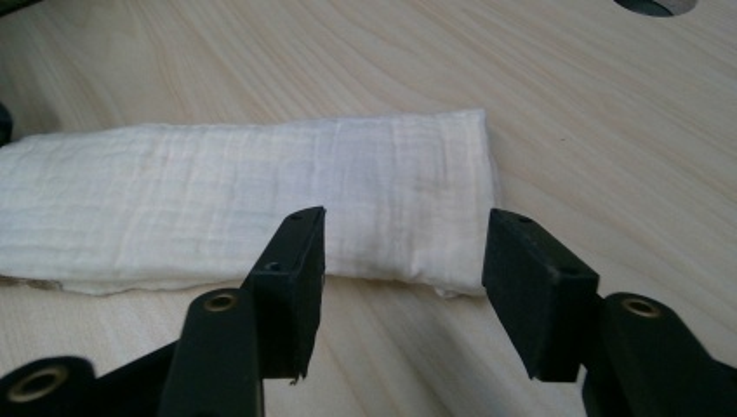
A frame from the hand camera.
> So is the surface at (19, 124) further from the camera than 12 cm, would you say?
Yes
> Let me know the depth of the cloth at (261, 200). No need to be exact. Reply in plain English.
The range from the camera to the cloth at (261, 200) is 16 cm.
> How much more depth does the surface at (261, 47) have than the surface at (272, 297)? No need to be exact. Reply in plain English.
Along the depth axis, the surface at (261, 47) lies beyond the surface at (272, 297) by 15 cm.
